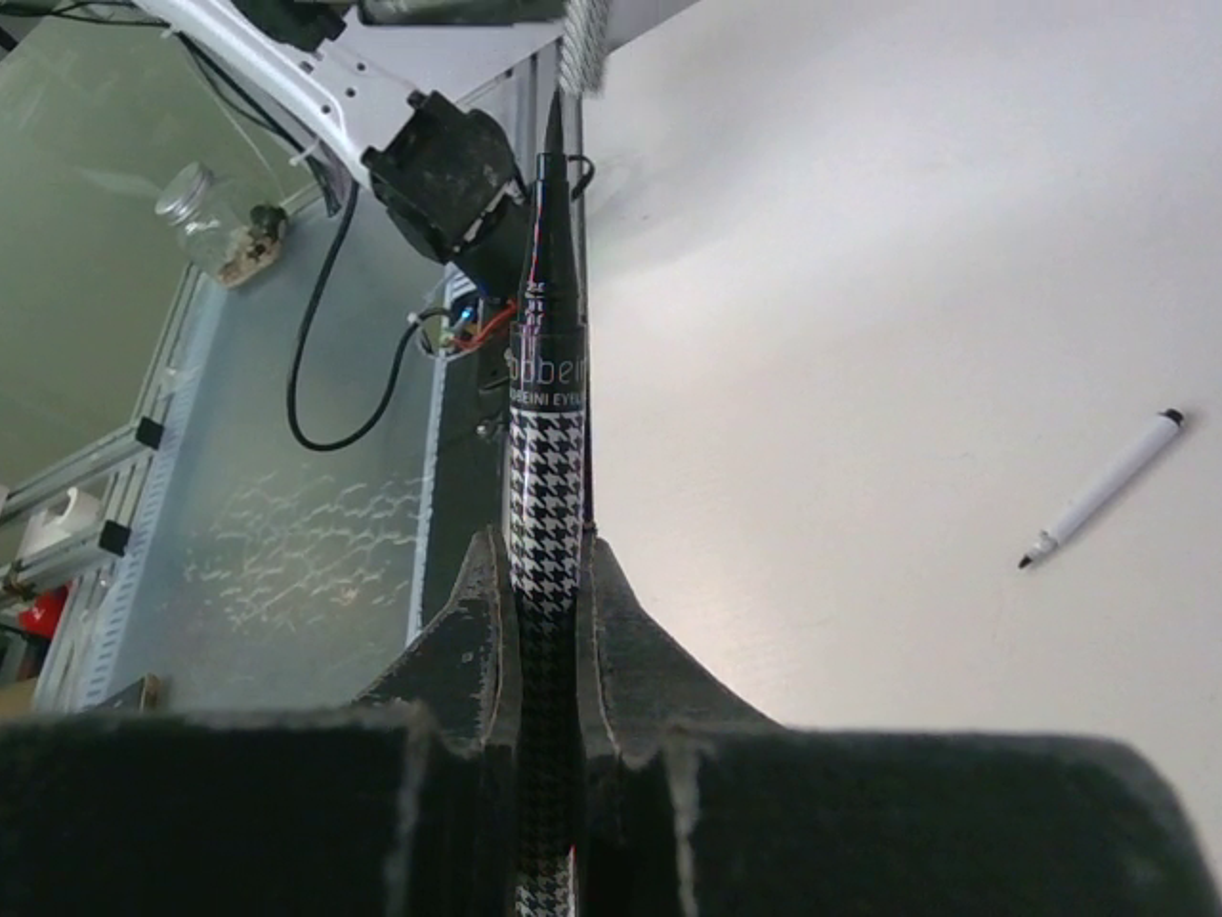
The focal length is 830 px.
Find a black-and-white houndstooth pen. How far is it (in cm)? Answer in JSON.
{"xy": [548, 449], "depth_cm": 10.1}
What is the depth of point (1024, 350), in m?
0.384
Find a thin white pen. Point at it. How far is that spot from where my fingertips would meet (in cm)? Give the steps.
Where the fingertips would meet: at (551, 552), depth ~ 14.9 cm
Thin white pen: at (1104, 488), depth ~ 33.3 cm
Ahead = object depth - fingertip depth = 33.3 - 14.9 = 18.4 cm
Right of the fingertips ~ 22.3 cm
Down from the fingertips ~ -0.5 cm
Distance = sqrt(ahead**2 + right**2 + down**2) = sqrt(18.4**2 + 22.3**2 + (-0.5)**2) = 28.9 cm
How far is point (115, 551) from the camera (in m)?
0.766
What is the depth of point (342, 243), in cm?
79.0
